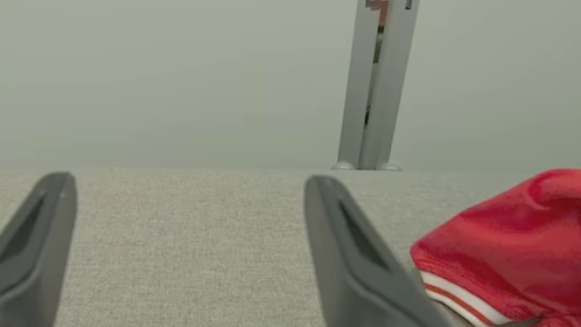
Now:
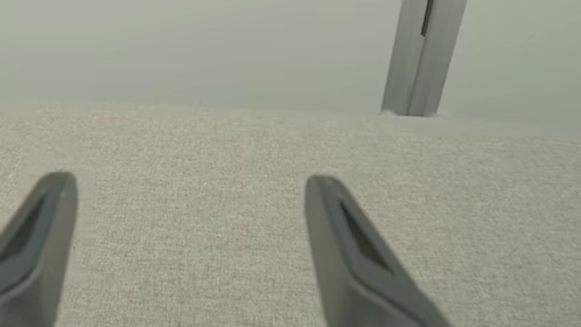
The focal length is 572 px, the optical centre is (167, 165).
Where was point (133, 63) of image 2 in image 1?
[103, 125]
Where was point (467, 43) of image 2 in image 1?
[409, 98]
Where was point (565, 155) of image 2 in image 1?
hidden
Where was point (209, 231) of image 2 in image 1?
[185, 286]
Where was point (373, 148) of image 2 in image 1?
hidden
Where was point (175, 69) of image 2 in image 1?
[143, 129]
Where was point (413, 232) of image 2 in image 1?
hidden
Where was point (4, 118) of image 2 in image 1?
out of view
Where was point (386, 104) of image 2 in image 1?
[340, 156]
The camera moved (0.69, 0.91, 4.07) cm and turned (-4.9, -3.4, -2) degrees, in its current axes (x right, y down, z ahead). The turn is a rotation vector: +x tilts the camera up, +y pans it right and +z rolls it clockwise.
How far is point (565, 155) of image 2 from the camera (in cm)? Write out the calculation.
In image 1: hidden, so can't triangulate
Depth by eye: about 41.2 cm
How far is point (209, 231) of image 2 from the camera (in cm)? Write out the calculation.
In image 1: (185, 286)
Lens distortion: small
Without the rotation = (185, 286) rotated by (4.9, 3.4, 2) degrees = (215, 237)
Disparity in x = 215 - 209 = 6 px, too small to triangulate
Depth by eye: about 32.7 cm
